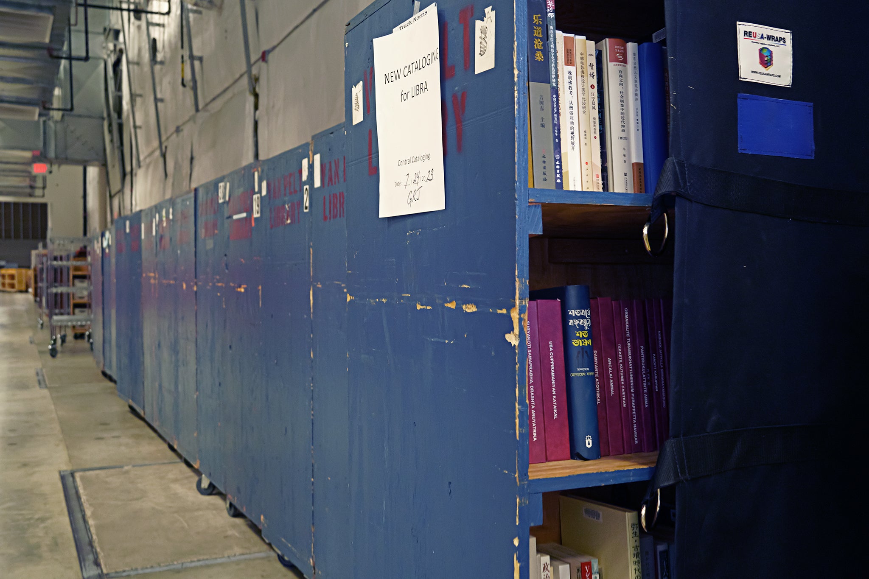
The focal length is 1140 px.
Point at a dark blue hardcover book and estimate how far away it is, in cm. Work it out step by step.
Pixel: (577, 367)
Endpoints: (568, 286), (589, 459)
Size in pixels = sqrt((589 - 568)^2 + (459 - 286)^2) = 174 px
True size ≈ 22.9 cm
Depth = focal length * true size / size in pixels = 1140 * 22.9 / 174 = 150.0 cm
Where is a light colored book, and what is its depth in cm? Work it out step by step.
Pixel: (562, 103)
Endpoints: (559, 30), (566, 188)
Size in pixels = sqrt((566 - 559)^2 + (188 - 30)^2) = 158 px
True size ≈ 20.3 cm
Depth = focal length * true size / size in pixels = 1140 * 20.3 / 158 = 146.5 cm
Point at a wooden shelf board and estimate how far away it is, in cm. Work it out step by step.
Pixel: (591, 472)
Endpoints: (528, 479), (654, 463)
Size in pixels = sqrt((654 - 528)^2 + (479 - 463)^2) = 127 px
True size ≈ 16.1 cm
Depth = focal length * true size / size in pixels = 1140 * 16.1 / 127 = 144.5 cm
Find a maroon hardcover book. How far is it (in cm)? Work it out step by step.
Pixel: (534, 391)
Endpoints: (530, 301), (535, 462)
Size in pixels = sqrt((535 - 530)^2 + (462 - 301)^2) = 161 px
True size ≈ 20.7 cm
Depth = focal length * true size / size in pixels = 1140 * 20.7 / 161 = 146.6 cm
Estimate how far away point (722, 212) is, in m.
1.446
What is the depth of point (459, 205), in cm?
150.1
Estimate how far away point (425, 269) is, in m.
1.598
